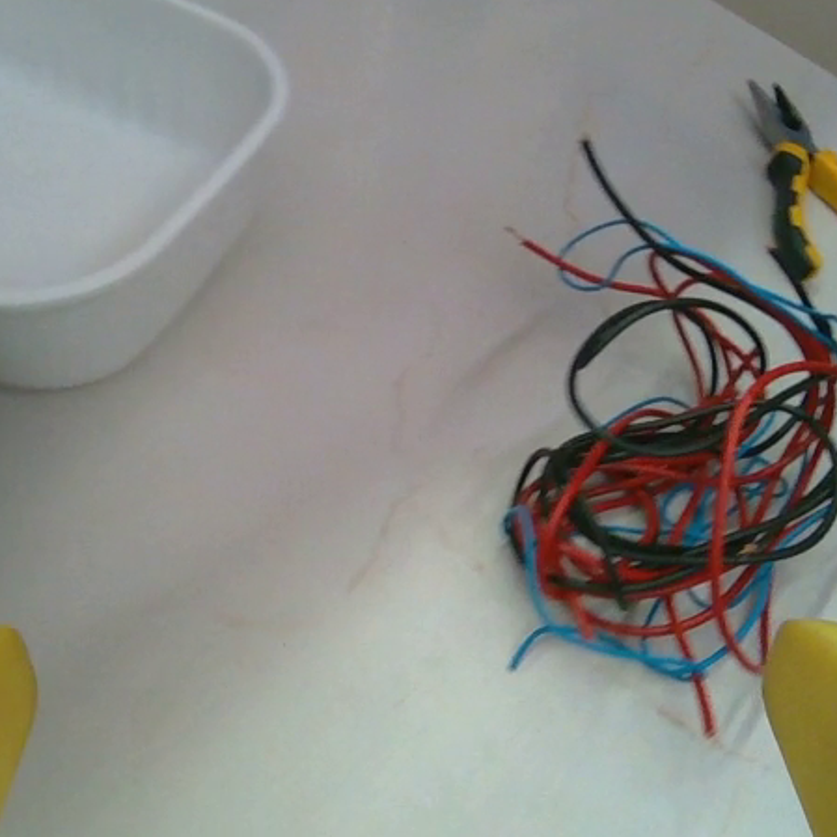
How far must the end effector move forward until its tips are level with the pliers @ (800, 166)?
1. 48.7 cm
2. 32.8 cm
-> 2. 32.8 cm
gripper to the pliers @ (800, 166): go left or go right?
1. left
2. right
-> 2. right
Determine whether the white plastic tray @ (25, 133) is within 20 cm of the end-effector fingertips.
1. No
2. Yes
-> 1. No
